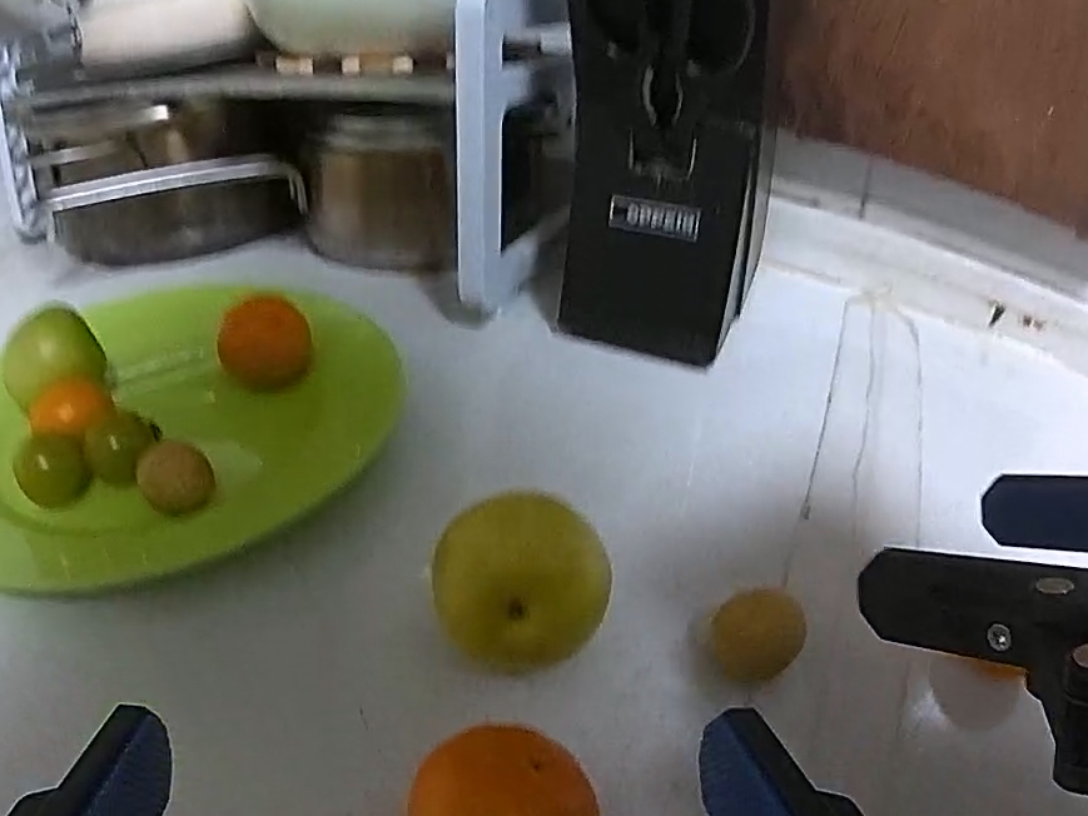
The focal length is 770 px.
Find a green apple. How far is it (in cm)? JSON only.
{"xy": [516, 570], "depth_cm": 19.5}
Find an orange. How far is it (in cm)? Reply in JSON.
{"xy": [502, 807], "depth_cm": 14.8}
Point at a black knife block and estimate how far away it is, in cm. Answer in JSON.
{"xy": [669, 28], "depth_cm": 25.2}
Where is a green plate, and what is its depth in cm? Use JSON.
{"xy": [287, 452], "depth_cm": 28.8}
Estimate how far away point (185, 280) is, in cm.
45.2
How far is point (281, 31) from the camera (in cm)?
33.4
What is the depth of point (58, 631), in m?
0.228
